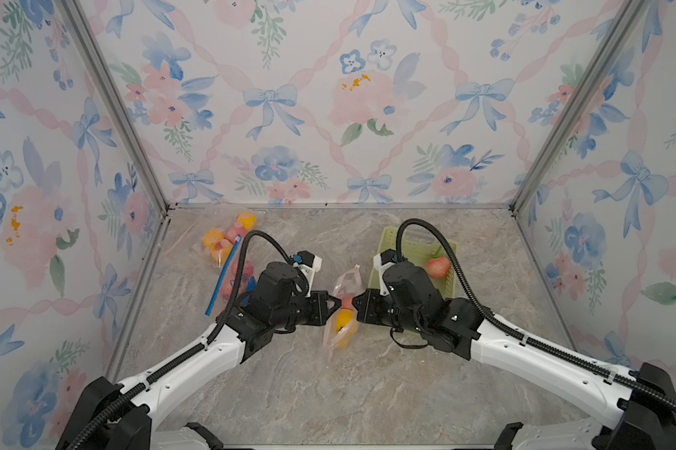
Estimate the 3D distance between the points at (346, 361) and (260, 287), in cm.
38.4
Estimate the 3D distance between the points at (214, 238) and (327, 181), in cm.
39.9
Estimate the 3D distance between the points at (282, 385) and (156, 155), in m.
0.757
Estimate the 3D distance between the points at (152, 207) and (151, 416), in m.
0.919
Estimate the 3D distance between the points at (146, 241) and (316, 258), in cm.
69.0
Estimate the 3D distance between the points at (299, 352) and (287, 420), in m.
0.157
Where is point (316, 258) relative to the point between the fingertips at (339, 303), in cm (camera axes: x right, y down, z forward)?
-5.0, -9.7, -4.7
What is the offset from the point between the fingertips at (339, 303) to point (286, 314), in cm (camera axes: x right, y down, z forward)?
-10.4, 0.3, -12.2
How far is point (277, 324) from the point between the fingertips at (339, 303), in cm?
17.9
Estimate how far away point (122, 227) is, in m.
1.033
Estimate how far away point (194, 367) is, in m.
0.501
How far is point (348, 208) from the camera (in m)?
1.225
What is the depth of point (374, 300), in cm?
68.8
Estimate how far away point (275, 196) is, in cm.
123.2
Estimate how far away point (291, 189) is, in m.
1.213
